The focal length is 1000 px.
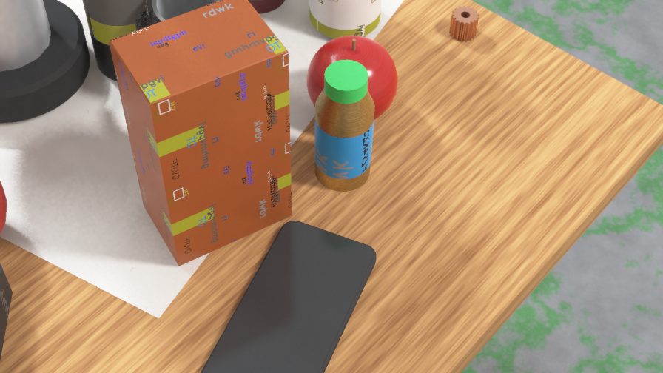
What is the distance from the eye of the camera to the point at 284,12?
0.876 metres

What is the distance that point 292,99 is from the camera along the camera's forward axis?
2.659 feet

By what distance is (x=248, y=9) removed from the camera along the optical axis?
2.059 feet

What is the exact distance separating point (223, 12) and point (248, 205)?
0.467ft

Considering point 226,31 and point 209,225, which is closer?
point 226,31

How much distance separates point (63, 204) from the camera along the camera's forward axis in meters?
0.739

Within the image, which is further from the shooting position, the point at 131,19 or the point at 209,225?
the point at 131,19

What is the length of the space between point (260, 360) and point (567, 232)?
0.813 ft

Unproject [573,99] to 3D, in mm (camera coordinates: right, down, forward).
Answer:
(198, -71, 816)

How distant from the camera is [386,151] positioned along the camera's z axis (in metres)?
0.778

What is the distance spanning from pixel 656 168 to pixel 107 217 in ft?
4.139

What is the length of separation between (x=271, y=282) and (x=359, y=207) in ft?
0.314

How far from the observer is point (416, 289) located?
2.290ft

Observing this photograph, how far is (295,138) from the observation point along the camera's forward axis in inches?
30.88

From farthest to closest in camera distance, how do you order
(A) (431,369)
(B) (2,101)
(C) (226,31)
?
(B) (2,101) → (A) (431,369) → (C) (226,31)

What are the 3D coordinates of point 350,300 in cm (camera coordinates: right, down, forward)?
(1.3, 7.8, 68.2)

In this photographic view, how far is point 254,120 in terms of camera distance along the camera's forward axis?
0.635 metres

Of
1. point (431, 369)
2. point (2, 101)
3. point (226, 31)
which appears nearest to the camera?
point (226, 31)

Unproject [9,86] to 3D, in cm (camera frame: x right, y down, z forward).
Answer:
(-24.7, -7.7, 76.6)

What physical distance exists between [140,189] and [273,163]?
4.34 inches

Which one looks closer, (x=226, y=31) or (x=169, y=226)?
(x=226, y=31)

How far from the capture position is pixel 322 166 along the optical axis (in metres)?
0.738

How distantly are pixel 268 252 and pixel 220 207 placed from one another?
0.169 ft
